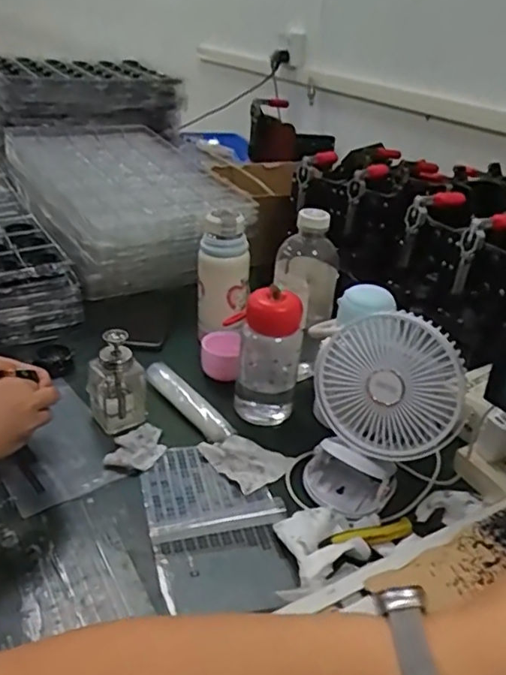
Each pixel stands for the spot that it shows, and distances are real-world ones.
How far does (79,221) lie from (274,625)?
884mm

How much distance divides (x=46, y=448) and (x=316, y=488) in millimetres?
322

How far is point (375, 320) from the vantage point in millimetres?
603

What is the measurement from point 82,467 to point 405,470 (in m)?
0.367

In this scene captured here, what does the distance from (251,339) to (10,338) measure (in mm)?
423

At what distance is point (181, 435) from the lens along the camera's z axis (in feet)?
2.383

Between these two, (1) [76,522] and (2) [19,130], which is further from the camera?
(2) [19,130]

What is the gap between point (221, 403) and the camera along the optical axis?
0.832 metres

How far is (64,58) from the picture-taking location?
173.0 cm

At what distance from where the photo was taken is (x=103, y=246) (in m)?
0.929

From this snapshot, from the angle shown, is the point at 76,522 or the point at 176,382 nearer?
the point at 76,522

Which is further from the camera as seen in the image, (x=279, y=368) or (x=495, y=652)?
(x=279, y=368)

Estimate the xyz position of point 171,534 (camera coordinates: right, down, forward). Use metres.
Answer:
(-0.080, 0.193, 0.574)

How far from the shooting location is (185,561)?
1.856 feet

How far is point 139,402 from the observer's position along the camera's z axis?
0.728 metres

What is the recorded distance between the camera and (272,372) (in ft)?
2.333

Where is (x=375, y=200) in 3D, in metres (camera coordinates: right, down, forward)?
(0.204, -0.228, 0.982)

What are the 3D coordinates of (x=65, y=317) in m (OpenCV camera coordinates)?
(-0.294, -0.032, 0.922)

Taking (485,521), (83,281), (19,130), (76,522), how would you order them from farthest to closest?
(19,130) > (83,281) > (76,522) > (485,521)

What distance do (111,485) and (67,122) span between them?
114.6 cm

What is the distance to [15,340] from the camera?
0.909 m

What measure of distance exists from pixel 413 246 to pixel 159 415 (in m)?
0.440

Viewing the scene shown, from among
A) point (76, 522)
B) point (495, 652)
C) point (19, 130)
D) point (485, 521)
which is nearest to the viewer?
point (495, 652)
